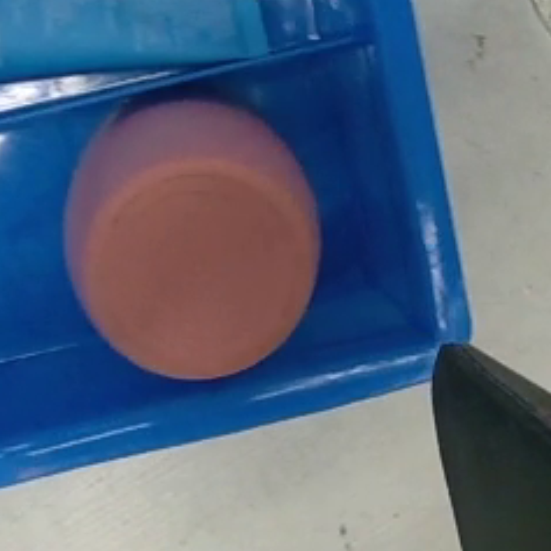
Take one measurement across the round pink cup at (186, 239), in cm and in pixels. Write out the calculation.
Physical span ≈ 6.0 cm
Edge pixels: (66, 239), (319, 239)
Span in pixels = 319 − 66 = 253 px
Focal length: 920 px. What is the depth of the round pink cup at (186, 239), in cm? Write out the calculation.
Distance = focal length × physical span / span in pixels = 920 × 6.0 / 253 = 21.8 cm
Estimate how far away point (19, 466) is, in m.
0.243
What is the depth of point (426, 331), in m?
0.248
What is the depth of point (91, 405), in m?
0.255
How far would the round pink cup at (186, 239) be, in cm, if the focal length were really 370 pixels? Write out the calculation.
Distance = focal length × physical span / span in pixels = 370 × 6.0 / 253 = 8.8 cm
